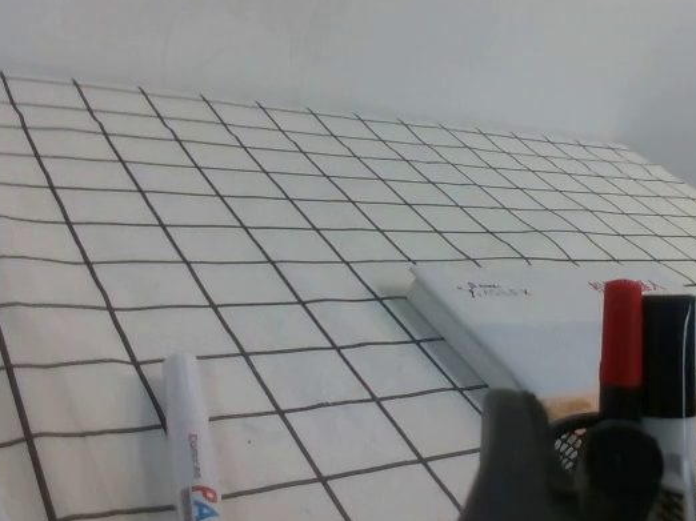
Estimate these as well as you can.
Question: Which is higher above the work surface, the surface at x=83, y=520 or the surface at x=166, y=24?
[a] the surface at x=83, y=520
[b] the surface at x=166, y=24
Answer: b

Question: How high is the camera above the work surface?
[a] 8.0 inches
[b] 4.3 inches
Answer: a

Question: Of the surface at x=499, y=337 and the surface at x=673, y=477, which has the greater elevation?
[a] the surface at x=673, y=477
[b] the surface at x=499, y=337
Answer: a

